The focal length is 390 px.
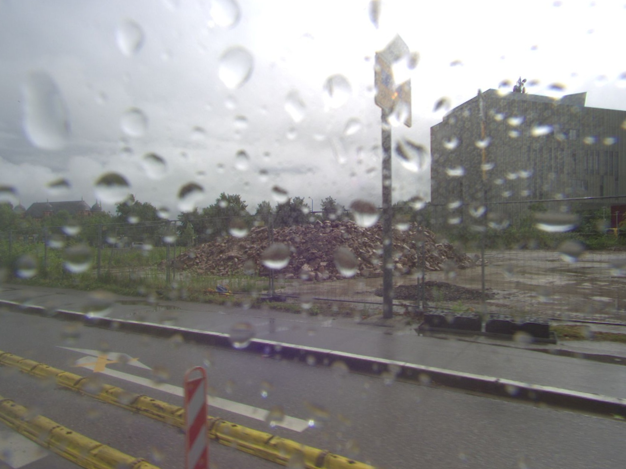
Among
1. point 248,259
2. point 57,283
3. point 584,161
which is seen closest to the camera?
point 57,283

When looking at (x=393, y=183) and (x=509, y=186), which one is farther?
(x=509, y=186)

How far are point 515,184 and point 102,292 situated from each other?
68.3 metres

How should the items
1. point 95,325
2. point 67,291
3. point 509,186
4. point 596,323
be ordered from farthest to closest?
point 509,186 > point 67,291 > point 95,325 > point 596,323

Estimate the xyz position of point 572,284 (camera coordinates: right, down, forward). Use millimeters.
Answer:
(8015, 1498, 12176)

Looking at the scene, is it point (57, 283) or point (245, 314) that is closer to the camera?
point (245, 314)

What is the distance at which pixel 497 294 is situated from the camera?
33.1ft

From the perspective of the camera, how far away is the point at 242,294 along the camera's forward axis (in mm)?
9380

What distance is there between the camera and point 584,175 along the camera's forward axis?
70258 mm

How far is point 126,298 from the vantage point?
10.7 meters

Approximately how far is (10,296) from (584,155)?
83.5 meters

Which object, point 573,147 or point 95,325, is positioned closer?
point 95,325

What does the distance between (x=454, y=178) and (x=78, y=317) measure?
74.5m

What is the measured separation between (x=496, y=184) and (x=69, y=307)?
67223mm

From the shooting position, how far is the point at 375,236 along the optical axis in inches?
747

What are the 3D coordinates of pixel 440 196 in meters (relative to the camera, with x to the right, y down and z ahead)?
(25.49, -7.29, 78.97)

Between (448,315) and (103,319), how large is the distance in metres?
6.66

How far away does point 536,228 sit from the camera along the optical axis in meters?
49.1

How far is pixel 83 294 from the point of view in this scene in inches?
447

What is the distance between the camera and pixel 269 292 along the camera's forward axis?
29.9 ft

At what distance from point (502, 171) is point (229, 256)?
60.1m

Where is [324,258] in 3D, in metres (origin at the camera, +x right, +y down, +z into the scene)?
(0.44, 0.92, 15.80)

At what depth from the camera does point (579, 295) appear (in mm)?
9993
